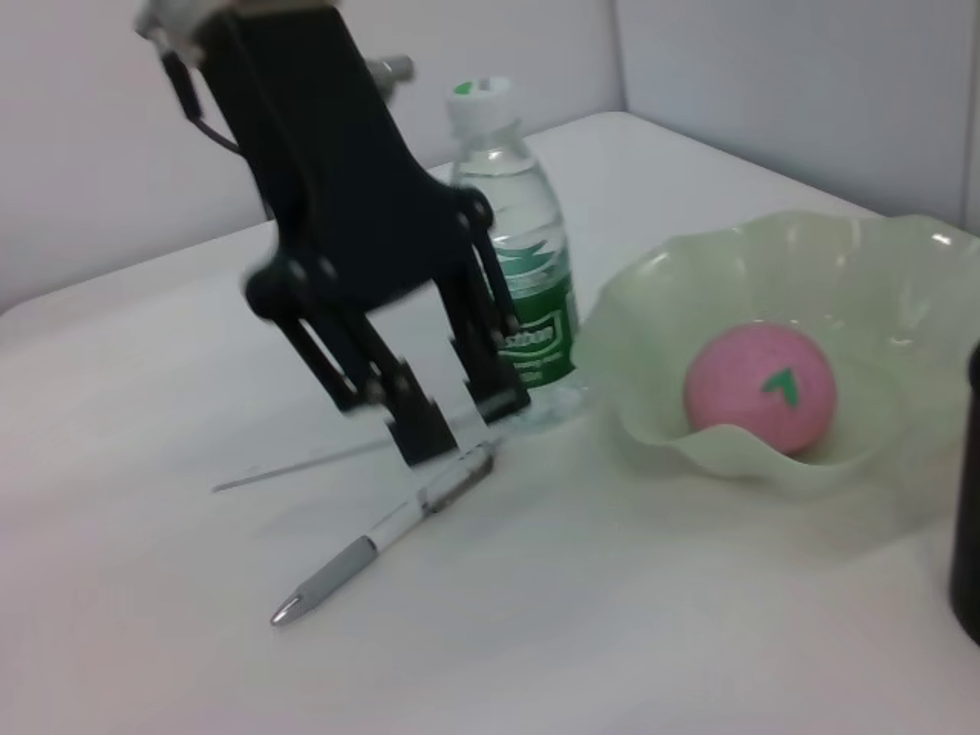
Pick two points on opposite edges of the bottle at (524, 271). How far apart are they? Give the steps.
Physical size ~ 17.8 cm
Opposite edges: (479, 80), (560, 421)
Apparent size = sqrt((560 - 479)**2 + (421 - 80)**2) = 350 px
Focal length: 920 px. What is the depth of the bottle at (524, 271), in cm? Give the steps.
Depth = focal length * physical size / apparent size = 920 * 17.8 / 350 = 46.8 cm
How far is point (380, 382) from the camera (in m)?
0.342
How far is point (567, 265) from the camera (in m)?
0.463
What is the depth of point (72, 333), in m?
0.715
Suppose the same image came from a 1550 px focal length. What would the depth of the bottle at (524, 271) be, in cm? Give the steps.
Depth = focal length * physical size / apparent size = 1550 * 17.8 / 350 = 78.8 cm
